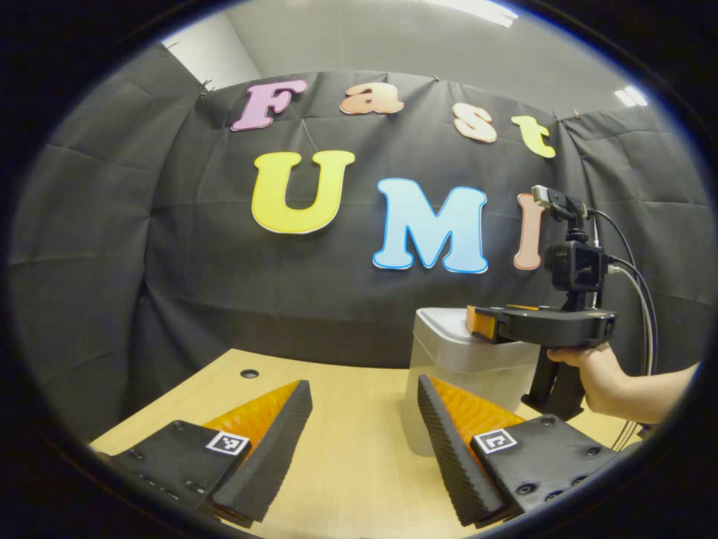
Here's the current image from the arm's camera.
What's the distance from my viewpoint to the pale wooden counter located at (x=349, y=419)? 48.2 cm.
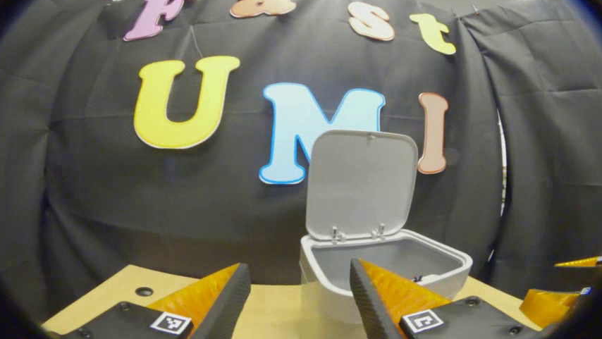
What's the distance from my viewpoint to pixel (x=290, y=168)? 69.2 cm.
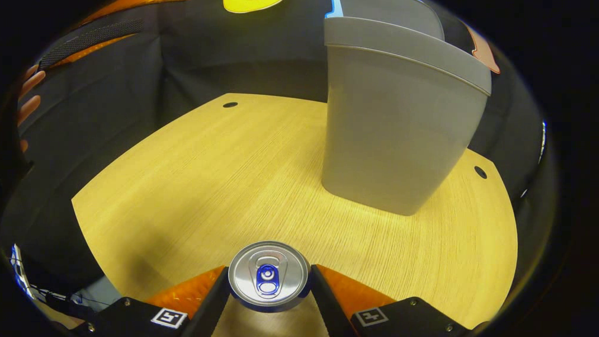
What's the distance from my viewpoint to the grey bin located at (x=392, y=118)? 17.6 cm.
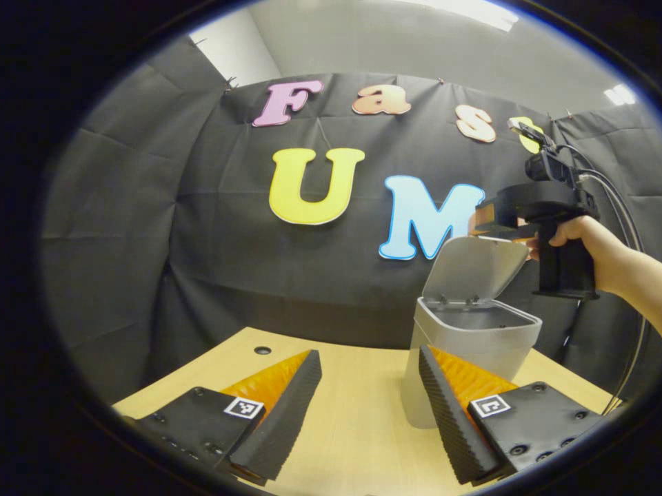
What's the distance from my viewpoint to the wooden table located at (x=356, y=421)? 34.7 cm.
